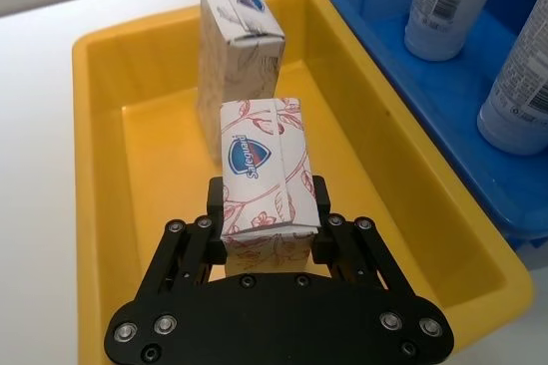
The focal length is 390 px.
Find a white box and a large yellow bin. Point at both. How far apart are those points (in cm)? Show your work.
White box: at (272, 221), depth ≈ 14.2 cm
Large yellow bin: at (146, 168), depth ≈ 27.8 cm
Offset across the image ≈ 8.3 cm
Depth offset = 27.8 - 14.2 = 13.6 cm
Distance = sqrt(offset across the image^2 + depth offset^2) = sqrt(8.3^2 + 13.6^2) = 15.9 cm
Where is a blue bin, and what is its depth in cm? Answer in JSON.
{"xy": [525, 192], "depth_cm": 25.0}
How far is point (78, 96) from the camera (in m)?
0.235
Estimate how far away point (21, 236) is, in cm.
25.5
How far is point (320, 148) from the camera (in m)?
0.280
